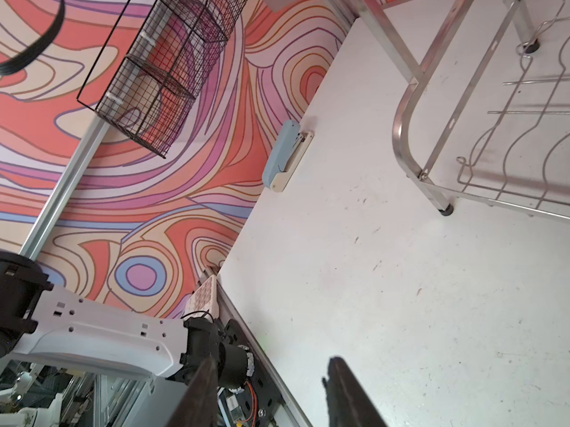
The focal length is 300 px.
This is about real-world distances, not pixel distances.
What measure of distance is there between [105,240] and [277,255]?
38.9 centimetres

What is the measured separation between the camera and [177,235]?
2.408 feet

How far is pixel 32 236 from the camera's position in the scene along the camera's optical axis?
1.855 ft

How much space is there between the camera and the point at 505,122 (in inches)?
15.48

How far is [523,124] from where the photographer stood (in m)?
0.377

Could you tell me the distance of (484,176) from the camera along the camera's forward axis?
0.385 m

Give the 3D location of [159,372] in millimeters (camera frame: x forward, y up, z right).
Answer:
(409, -202, -172)

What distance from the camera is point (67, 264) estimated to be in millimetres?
628

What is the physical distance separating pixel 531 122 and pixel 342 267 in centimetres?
29.3

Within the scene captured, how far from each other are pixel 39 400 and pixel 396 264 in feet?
4.630

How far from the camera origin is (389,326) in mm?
396

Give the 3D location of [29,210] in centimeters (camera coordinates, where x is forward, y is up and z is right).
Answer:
(56.5, 0.7, -50.4)

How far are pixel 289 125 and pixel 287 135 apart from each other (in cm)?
2.2

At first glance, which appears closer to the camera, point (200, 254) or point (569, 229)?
point (569, 229)

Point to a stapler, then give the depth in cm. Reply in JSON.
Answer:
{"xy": [285, 157], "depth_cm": 66.6}

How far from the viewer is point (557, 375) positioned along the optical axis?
278mm

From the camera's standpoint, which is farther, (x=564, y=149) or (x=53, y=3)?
(x=53, y=3)

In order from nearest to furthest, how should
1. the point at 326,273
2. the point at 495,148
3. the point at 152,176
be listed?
1. the point at 495,148
2. the point at 326,273
3. the point at 152,176
